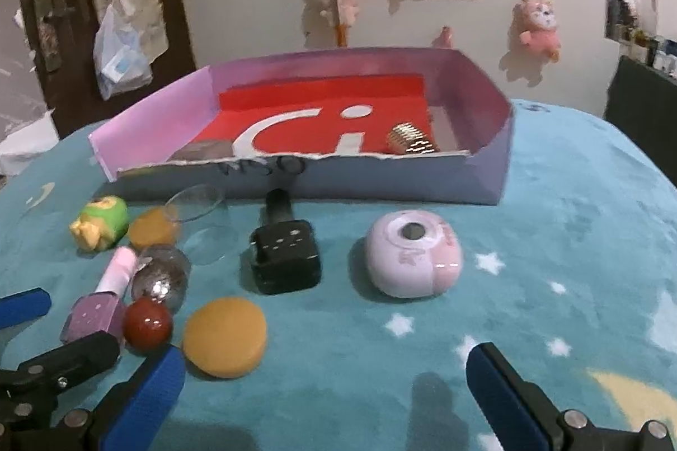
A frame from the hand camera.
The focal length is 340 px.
If a spotlight crossed the photo starting at the left edge, would it light the red ball before or after lighting the centre? Before.
If the pink round gadget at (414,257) slides left in the image, does the sideways gap between it and the red ball get smaller? Yes.
